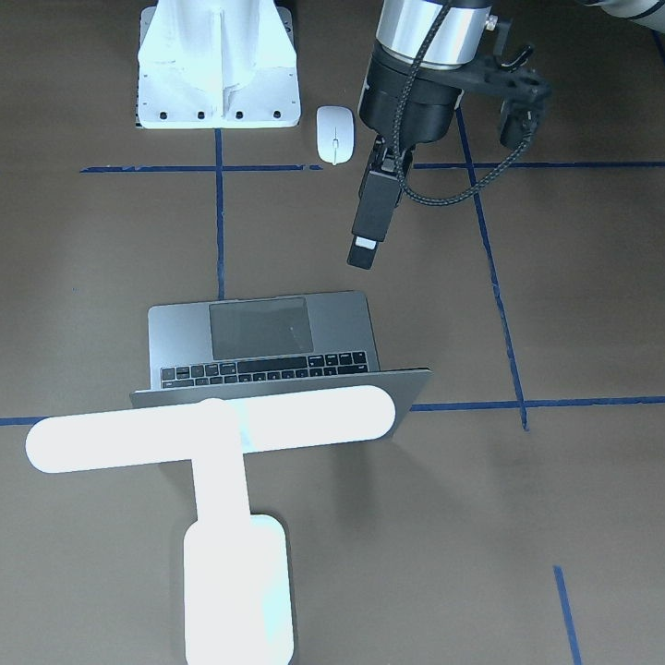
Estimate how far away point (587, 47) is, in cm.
114.1
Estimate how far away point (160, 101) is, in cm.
102.9
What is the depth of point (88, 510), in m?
0.78
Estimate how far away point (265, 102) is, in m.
1.04
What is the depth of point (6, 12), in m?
1.12
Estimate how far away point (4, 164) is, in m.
0.98
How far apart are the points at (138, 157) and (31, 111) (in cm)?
19.3
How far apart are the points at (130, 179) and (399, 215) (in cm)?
41.6
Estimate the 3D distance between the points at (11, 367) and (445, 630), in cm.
63.3
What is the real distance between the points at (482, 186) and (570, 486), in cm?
47.6
